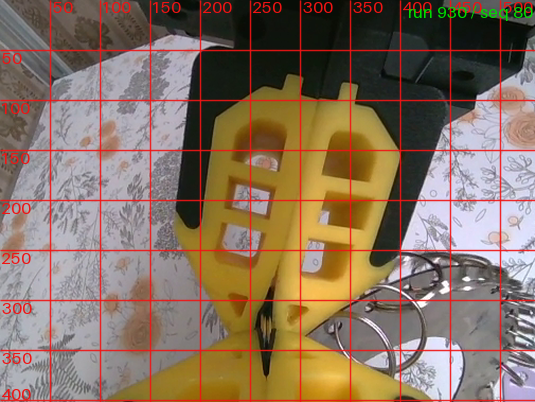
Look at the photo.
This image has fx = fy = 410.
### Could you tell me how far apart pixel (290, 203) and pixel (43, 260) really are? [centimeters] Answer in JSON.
{"value_cm": 50.8}

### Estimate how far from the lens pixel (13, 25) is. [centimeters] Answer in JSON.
{"value_cm": 69.0}

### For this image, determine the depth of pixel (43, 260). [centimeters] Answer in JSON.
{"value_cm": 50.4}

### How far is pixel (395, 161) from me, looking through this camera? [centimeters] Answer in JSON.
{"value_cm": 8.6}

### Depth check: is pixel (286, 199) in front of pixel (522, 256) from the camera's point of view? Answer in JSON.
{"value": true}

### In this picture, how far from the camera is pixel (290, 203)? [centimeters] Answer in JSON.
{"value_cm": 8.9}

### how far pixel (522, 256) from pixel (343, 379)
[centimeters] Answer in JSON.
{"value_cm": 30.0}

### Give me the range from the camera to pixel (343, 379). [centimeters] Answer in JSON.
{"value_cm": 7.1}

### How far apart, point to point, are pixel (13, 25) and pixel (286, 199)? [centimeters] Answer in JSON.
{"value_cm": 80.3}

